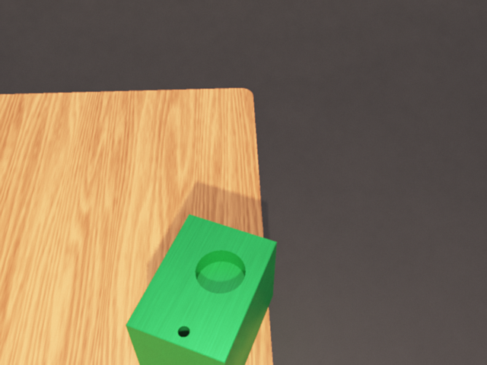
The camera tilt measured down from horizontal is 49 degrees.
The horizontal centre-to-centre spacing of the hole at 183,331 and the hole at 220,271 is 2.0 inches.
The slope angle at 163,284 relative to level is 0 degrees.
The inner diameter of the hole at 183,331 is 0.3 inches.
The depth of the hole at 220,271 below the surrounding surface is 0.6 inches.
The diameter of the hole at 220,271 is 1.4 inches.
